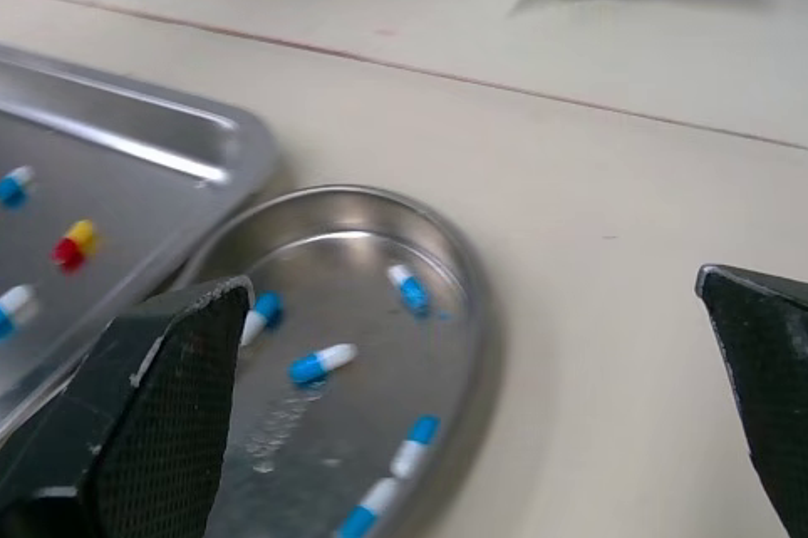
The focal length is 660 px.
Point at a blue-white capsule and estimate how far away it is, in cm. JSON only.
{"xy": [408, 458], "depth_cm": 18.7}
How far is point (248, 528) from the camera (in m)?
0.182
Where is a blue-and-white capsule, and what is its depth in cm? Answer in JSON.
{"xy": [416, 299], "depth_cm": 22.8}
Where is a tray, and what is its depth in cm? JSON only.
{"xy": [148, 161], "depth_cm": 31.8}
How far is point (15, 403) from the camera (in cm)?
19.6
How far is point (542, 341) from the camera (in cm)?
21.1
